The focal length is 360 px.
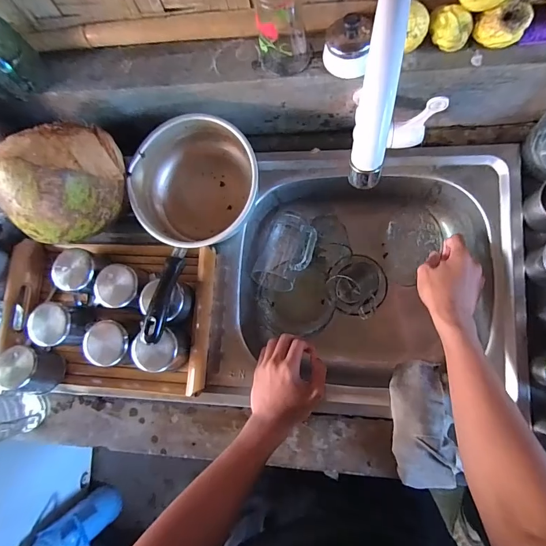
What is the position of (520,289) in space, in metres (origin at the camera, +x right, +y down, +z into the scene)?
(0.348, 0.024, 0.492)

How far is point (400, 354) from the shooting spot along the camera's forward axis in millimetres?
833

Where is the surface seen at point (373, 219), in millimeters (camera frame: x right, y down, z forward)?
(184, -96, 648)

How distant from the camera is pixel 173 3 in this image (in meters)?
0.481

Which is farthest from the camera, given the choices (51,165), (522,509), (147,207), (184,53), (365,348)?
(365,348)

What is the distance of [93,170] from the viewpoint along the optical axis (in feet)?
1.605

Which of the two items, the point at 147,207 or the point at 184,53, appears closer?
the point at 184,53

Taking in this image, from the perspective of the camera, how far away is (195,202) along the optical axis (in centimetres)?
59.4

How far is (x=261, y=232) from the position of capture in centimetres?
64.8

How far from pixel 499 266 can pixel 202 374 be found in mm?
459

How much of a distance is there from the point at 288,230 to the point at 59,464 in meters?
1.275

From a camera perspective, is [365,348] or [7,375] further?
[365,348]

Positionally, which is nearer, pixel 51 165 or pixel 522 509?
pixel 522 509

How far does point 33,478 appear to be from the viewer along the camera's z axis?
1.199 metres

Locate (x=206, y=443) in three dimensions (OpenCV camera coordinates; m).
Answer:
(-0.100, 0.258, 0.543)

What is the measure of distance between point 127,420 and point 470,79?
69.6 centimetres

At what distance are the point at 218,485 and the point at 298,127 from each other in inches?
20.21

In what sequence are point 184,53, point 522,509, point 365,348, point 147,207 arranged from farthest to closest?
point 365,348
point 147,207
point 184,53
point 522,509

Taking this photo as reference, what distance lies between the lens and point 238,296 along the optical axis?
577 mm

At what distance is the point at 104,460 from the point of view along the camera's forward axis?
57.71 inches

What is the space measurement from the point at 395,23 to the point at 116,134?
0.553 metres

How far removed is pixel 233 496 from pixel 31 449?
3.673ft

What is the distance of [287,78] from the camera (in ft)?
1.584
